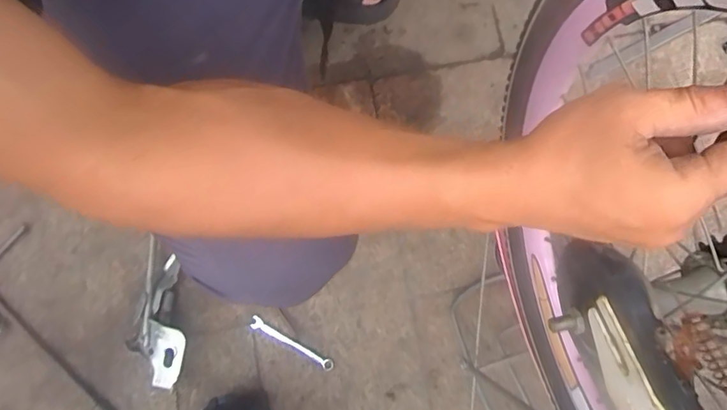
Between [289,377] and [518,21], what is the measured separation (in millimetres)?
547

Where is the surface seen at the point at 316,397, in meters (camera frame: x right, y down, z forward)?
(-0.055, 0.226, 0.596)

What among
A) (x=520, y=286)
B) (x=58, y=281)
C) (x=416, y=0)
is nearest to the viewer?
(x=520, y=286)

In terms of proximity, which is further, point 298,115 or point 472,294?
point 472,294

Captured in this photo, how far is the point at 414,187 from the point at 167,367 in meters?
0.441

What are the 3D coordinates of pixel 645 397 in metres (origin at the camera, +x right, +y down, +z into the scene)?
(0.147, 0.100, 0.265)

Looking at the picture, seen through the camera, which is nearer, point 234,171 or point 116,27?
point 234,171

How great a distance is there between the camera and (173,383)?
57.2 cm

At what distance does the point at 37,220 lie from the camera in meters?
0.646

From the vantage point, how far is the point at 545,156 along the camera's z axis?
23.9 cm

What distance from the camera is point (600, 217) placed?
23.6cm

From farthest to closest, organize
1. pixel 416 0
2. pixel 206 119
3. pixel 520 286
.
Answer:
pixel 416 0 > pixel 520 286 > pixel 206 119

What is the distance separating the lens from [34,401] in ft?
1.854

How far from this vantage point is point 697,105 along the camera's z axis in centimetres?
22.1

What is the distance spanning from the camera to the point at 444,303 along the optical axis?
0.619 metres

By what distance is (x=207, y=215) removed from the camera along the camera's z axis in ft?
0.821

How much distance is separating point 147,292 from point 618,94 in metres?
0.532

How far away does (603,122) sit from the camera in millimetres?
227

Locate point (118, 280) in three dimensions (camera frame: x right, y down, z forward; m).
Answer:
(-0.296, 0.091, 0.614)

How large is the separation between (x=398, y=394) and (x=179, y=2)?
47.2cm

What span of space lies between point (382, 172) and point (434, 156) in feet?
0.090

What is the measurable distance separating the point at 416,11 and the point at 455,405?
50.9 cm

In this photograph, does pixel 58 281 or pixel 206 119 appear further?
pixel 58 281
